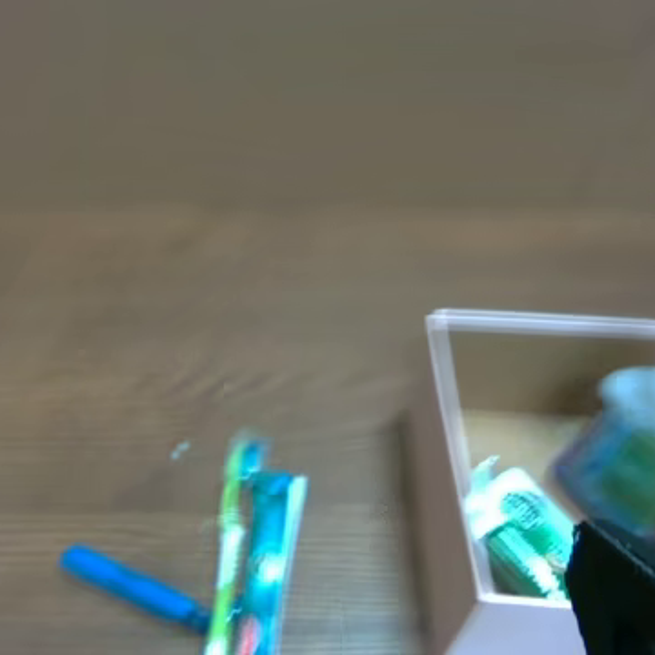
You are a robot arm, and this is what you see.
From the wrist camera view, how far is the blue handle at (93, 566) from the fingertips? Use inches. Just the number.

11.8

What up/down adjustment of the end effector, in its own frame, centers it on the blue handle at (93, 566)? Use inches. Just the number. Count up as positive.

-8.2

